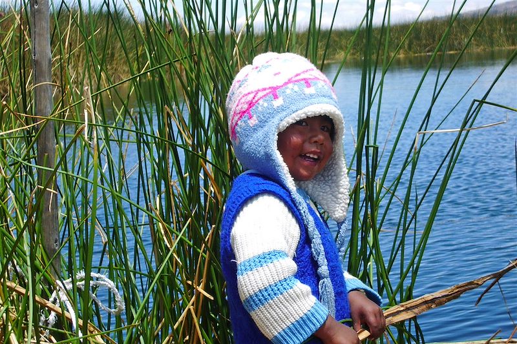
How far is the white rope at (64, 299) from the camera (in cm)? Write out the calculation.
Edges: (49, 301), (123, 301)
True size ≈ 15.5 cm
Size in the image = 123 - 49 = 74 px
Focal length ≈ 1180 px
Depth = focal length × true size / size in the image = 1180 × 15.5 / 74 = 247.2 cm
